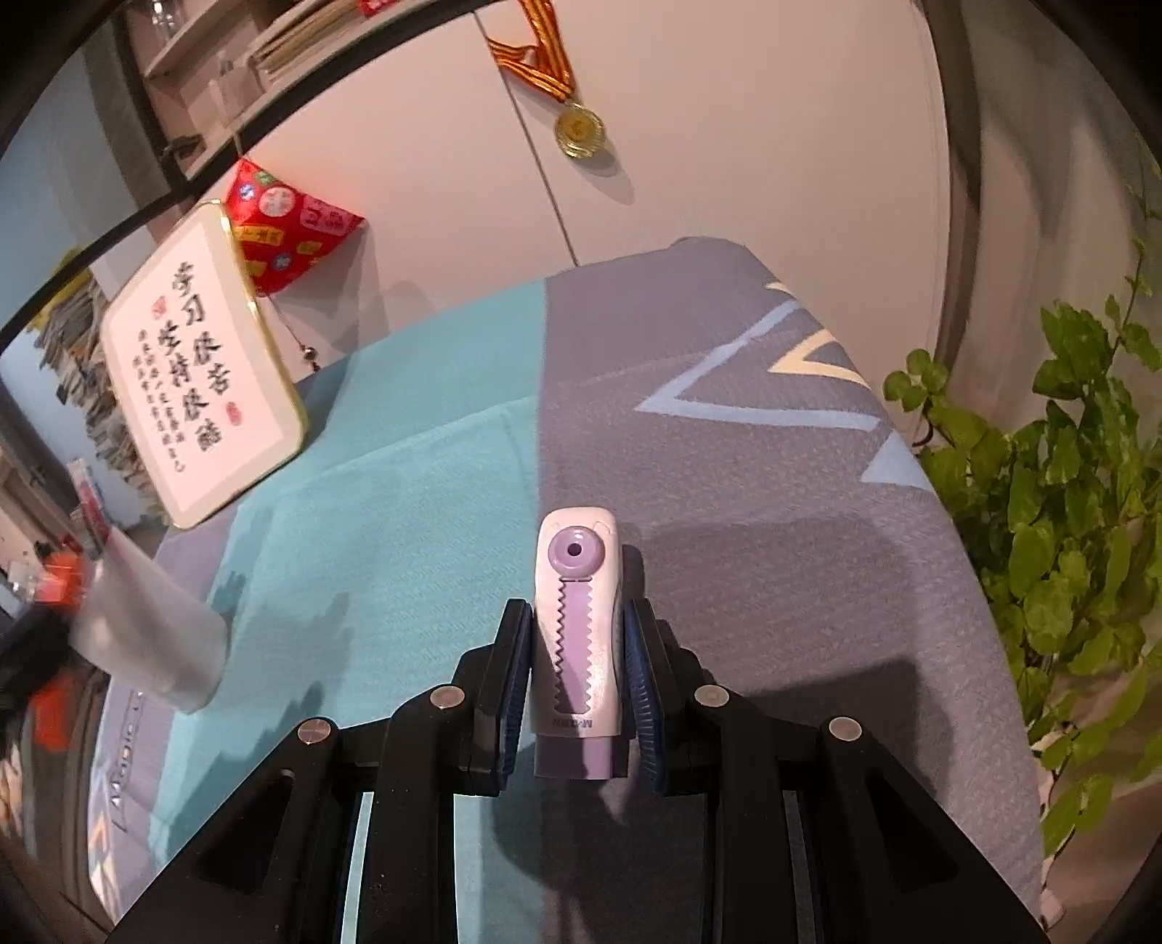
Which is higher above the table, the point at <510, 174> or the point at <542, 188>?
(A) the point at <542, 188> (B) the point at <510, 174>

B

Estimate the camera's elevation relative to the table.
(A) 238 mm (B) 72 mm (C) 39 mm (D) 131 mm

D

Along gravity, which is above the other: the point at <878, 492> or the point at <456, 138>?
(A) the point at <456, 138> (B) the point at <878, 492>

A

